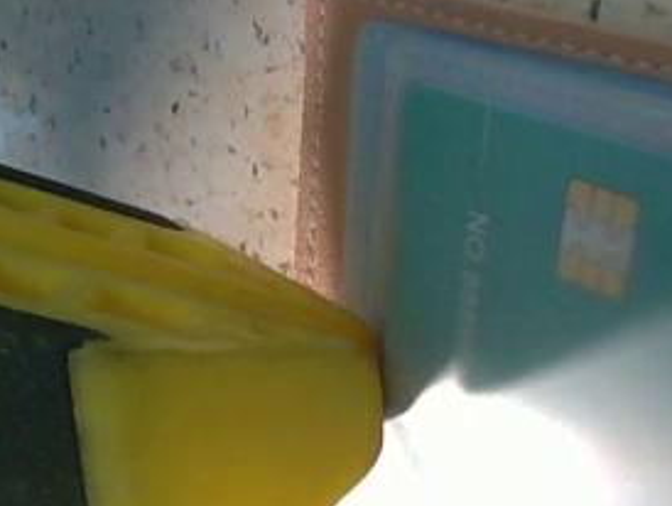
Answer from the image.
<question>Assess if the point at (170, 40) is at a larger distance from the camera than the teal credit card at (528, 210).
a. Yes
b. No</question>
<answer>a</answer>
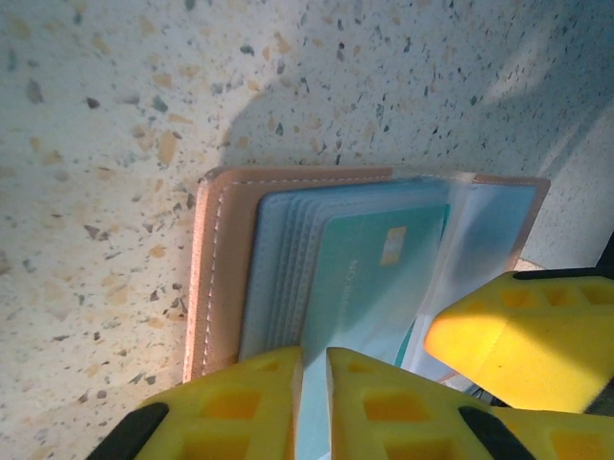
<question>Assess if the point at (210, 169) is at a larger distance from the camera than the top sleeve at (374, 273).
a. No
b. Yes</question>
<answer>a</answer>
